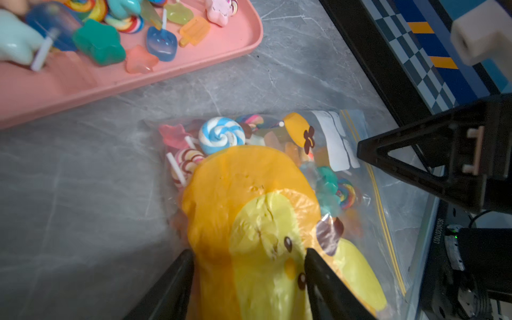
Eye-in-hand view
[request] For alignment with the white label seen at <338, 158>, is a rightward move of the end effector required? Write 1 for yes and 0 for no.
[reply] 1
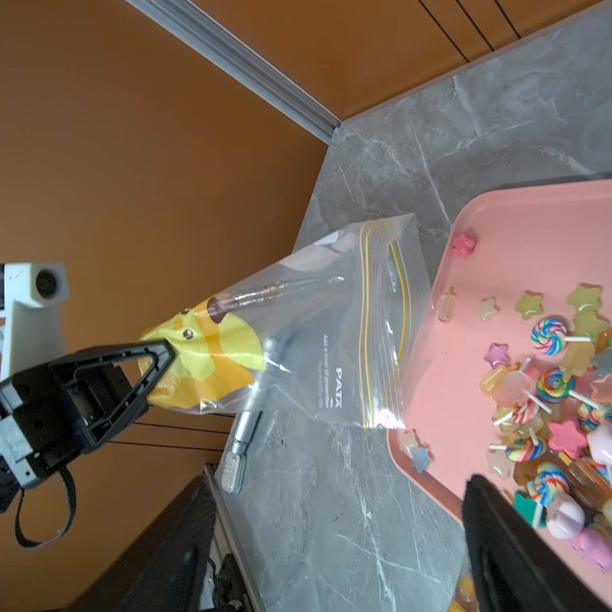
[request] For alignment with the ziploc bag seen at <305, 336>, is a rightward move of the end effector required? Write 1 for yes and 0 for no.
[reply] 0
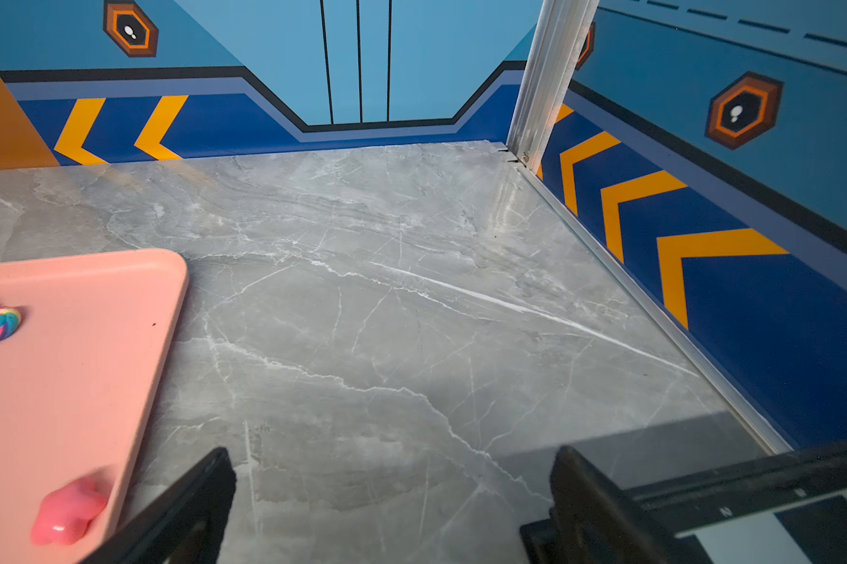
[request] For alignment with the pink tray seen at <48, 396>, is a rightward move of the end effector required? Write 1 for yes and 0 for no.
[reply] 0
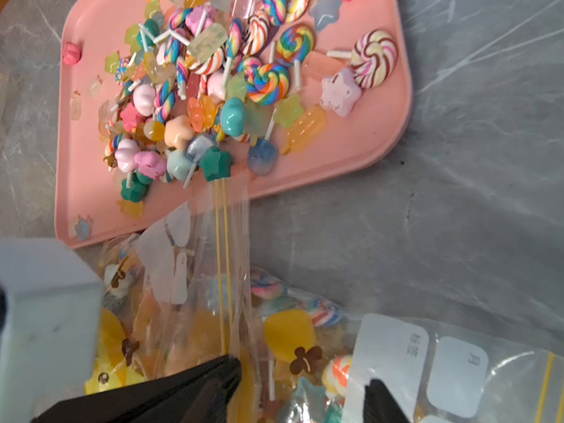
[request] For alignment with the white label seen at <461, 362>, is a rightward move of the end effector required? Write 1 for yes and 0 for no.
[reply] 1
